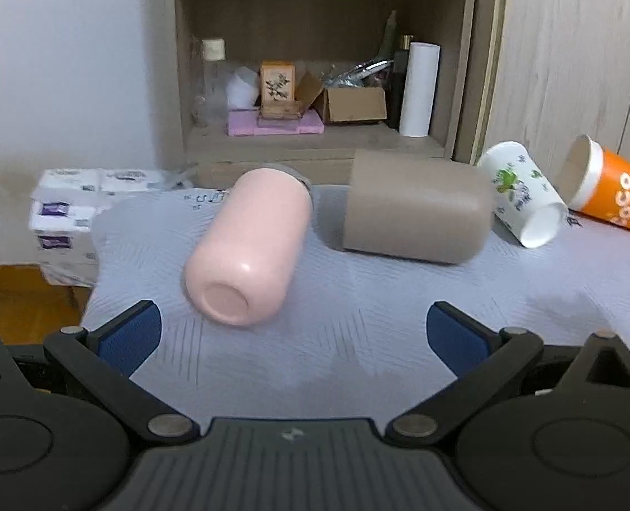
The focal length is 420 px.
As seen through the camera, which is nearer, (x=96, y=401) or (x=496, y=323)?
(x=96, y=401)

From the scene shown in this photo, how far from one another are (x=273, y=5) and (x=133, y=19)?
12.87 inches

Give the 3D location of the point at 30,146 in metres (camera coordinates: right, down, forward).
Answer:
(-0.756, -0.273, 0.893)

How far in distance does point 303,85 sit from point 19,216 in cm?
91.3

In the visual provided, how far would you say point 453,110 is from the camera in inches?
26.87

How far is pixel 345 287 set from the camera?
28.9 centimetres

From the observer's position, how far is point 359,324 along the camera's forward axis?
261 millimetres

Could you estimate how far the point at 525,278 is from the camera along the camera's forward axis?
0.305m

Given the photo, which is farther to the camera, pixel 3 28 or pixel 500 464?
pixel 3 28

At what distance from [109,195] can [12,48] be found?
0.499m

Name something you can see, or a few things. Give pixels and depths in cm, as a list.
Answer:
- cloth-covered table (340,342): 24.9 cm
- pink cup (248,248): 22.9 cm
- orange paper cup (619,195): 34.1 cm
- taupe cup (416,212): 27.8 cm
- white floral paper cup (522,201): 32.0 cm

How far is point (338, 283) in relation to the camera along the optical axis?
29.2 centimetres

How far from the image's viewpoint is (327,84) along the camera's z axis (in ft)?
2.516

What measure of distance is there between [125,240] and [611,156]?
47.1 centimetres

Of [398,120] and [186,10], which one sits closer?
[186,10]

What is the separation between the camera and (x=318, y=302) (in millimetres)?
275

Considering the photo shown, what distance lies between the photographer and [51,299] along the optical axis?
3.888 ft

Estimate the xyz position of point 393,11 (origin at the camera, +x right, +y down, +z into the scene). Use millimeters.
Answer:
(179, -523, 783)
